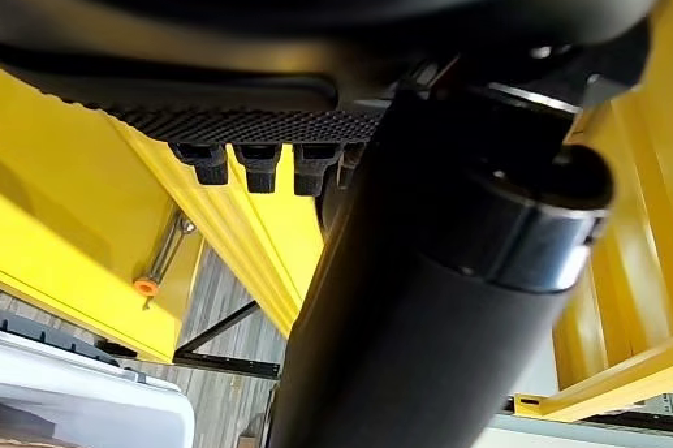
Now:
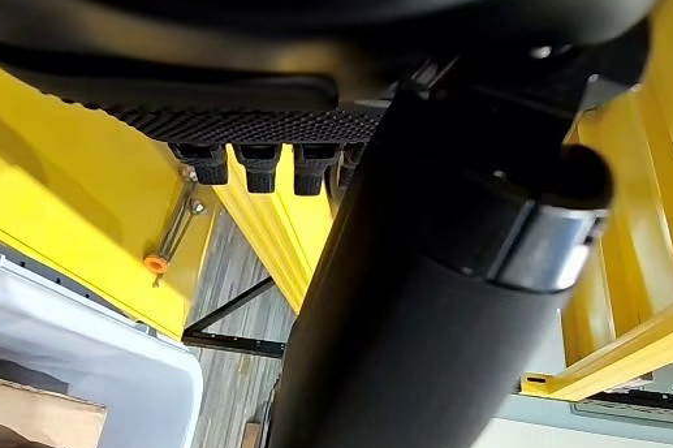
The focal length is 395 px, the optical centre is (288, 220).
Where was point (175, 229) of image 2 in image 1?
[165, 249]
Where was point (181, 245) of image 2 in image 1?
[172, 265]
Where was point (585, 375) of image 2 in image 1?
[578, 400]
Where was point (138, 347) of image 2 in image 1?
[128, 395]
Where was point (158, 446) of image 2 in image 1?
out of view
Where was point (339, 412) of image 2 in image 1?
on the gripper
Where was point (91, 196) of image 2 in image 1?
[78, 221]
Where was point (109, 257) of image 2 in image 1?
[97, 282]
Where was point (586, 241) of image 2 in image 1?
on the gripper
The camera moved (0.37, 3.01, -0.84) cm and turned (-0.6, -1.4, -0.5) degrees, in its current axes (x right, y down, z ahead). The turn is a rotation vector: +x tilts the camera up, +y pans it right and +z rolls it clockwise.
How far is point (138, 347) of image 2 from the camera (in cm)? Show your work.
Match in image 1: (128, 395)
Lens distortion: small
Without the rotation = (128, 395) rotated by (0.6, 1.4, 0.5) degrees = (138, 387)
Shift in y = 387 - 347 = 40 px
Pixels from centre = 387 - 220 = 167 px
Depth = (focal length · move down - pixels from centre · move ahead) / shift = (395 · 3.01 - 167 · (-0.84)) / 40 = (1188.95 - (-140.28)) / 40 = 1329.23 / 40 = 33.2 cm
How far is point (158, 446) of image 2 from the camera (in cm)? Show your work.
Match in image 1: out of view, so can't triangulate
Depth by eye ≈ 41.0 cm
